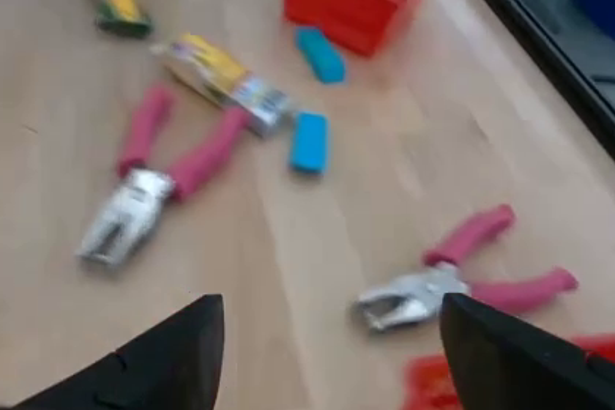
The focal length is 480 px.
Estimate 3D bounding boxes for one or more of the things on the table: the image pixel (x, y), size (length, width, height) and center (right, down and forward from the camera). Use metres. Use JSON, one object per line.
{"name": "pink-handled pliers", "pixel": [132, 213], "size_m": [0.119, 0.060, 0.016], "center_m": [-0.077, -0.015, 0.259]}

